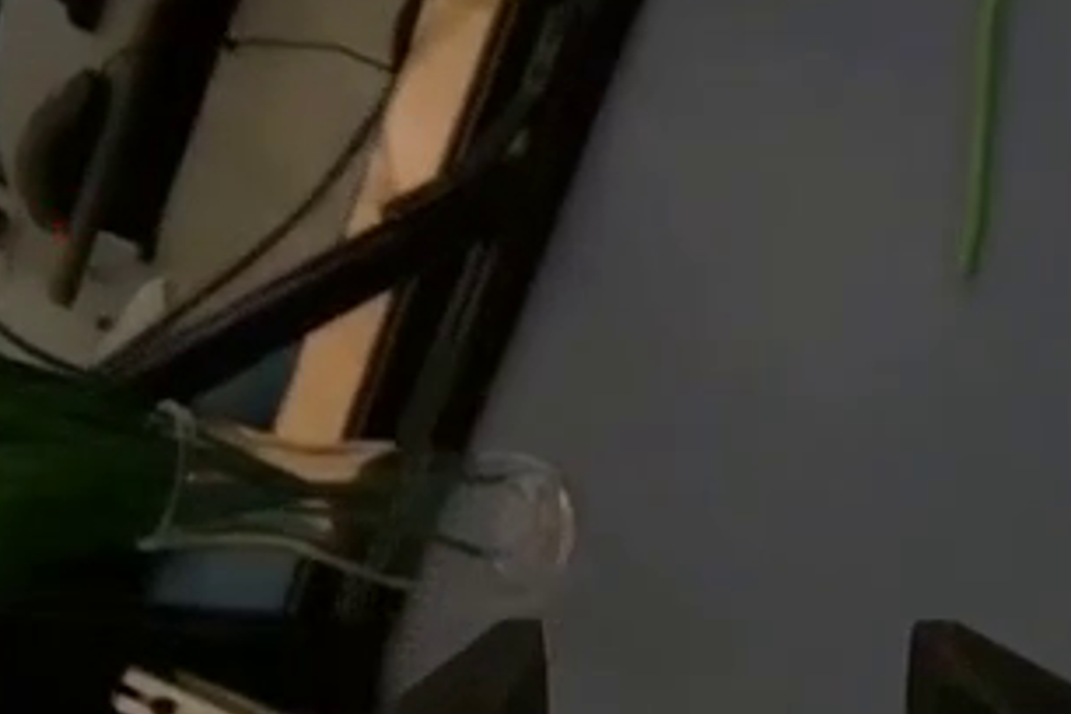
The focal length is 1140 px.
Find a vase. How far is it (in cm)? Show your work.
Pixel: (390, 512)
Edges: (355, 579), (373, 443)
Size in pixels = √((373 - 355)² + (579 - 443)²) = 137 px
Physical size ≈ 4.8 cm
Distance from the camera = focal length × physical size / size in pixels = 1140 × 4.8 / 137 = 39.9 cm
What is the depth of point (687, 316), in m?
0.389
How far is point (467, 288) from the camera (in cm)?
46.9
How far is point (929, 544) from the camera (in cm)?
30.1
